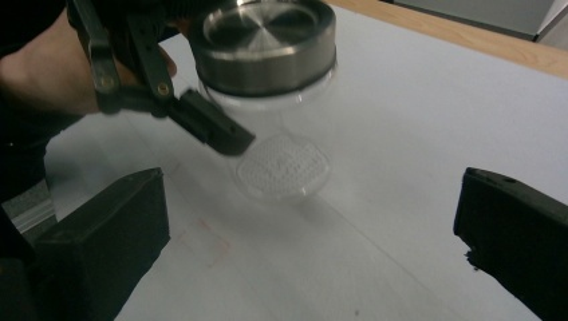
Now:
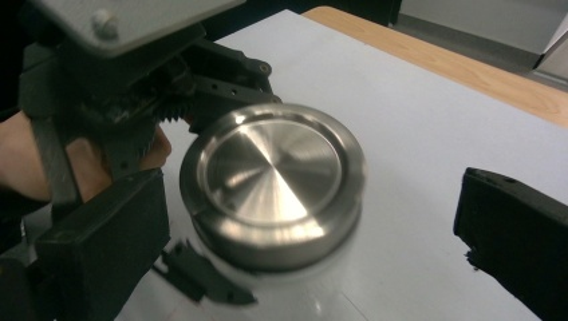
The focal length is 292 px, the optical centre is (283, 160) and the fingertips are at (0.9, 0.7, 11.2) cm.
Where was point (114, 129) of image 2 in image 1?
[135, 6]
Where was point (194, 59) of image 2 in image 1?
out of view
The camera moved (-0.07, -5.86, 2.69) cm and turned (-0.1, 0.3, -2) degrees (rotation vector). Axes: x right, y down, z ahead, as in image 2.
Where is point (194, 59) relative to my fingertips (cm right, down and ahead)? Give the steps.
Same point in image 1: out of view, so can't triangulate
Estimated depth ≈ 16.0 cm
Right of the camera = (x - centre x) · depth / focal length = (194 - 283) · 16.0 / 292 = -4.9 cm
Down from the camera = (y - centre y) · depth / focal length = (59 - 160) · 16.0 / 292 = -5.5 cm
From the fingertips = (right, down, depth) - fingertips = (-4.9, -5.5, 16.0) - (0.9, 0.7, 11.2) = (-5.8, -6.2, 4.8) cm
If I closed now, would that point be between the fingertips? no
